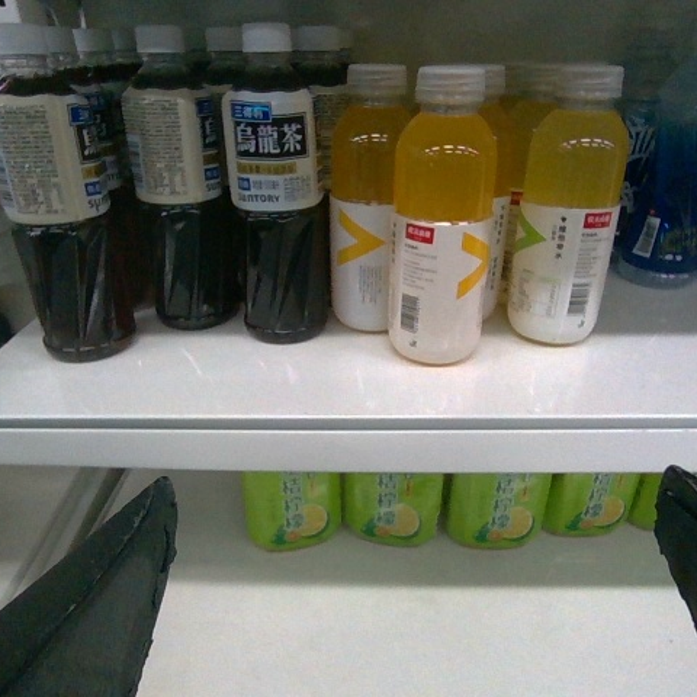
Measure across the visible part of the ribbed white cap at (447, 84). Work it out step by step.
Real size ≈ 3.8 cm
Edge pixels: (417, 84), (484, 84)
Apparent size = 484 − 417 = 67 px
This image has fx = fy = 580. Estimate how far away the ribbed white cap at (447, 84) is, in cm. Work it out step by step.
Distance from the camera = focal length × real size ÷ apparent size = 580 × 3.8 ÷ 67 = 32.9 cm
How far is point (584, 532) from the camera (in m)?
0.589
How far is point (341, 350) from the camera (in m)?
0.422
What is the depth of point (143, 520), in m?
0.086
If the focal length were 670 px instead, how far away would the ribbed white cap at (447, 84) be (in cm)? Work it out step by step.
Distance from the camera = focal length × real size ÷ apparent size = 670 × 3.8 ÷ 67 = 38.0 cm
